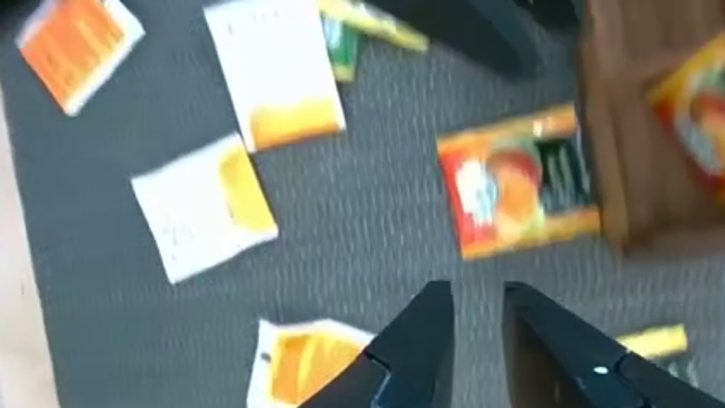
1. Which lies at the greater depth: point (417, 383) or point (621, 90)?
Point (621, 90)
2. Work out how far point (98, 306) is from the camera's viewpoint. A rough figure will do.
39 centimeters
3. Could you figure out which of point (556, 189) and point (235, 12) is farther away?
Point (235, 12)
4. depth of point (185, 376)
A rough figure will do.
37 centimeters
5. what is distance of point (569, 158) to the camera
A rough figure will do.
29 centimeters
6. Kindly provide the distance between point (185, 376) and point (569, 158). A rough figure will do.
27 centimeters
